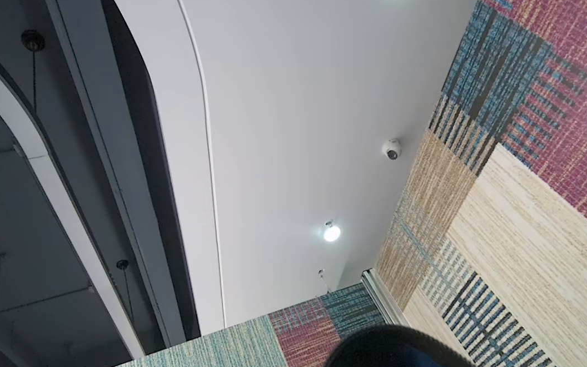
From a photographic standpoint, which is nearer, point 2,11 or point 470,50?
point 470,50

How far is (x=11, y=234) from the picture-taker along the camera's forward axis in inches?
108.61

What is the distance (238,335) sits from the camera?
0.845 m

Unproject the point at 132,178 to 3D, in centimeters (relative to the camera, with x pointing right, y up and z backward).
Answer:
(-102.3, 1.3, -244.6)

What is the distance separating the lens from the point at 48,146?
1608mm

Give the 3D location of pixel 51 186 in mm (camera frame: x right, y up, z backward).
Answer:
(-1071, -21, -1711)

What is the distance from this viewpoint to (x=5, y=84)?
1.398m

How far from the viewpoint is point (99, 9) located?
1.860 metres

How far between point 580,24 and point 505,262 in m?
0.318

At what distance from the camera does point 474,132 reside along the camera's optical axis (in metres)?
0.596

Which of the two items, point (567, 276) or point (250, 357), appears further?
point (250, 357)

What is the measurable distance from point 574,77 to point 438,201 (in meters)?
0.289

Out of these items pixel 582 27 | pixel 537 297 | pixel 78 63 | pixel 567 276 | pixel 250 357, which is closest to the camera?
pixel 582 27

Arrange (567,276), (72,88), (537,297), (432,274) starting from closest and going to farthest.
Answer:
(567,276)
(537,297)
(432,274)
(72,88)

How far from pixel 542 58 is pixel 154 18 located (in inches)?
53.46

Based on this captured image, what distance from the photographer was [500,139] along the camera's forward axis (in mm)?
561

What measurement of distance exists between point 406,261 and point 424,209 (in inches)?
5.77

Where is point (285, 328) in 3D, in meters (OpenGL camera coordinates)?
(-0.019, -0.327, -0.868)

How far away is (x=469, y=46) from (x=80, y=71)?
1.935 meters

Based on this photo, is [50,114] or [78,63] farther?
[50,114]

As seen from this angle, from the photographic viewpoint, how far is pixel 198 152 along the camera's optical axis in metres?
1.929

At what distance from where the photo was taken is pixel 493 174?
1.901 ft

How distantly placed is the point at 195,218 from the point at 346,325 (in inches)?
59.37
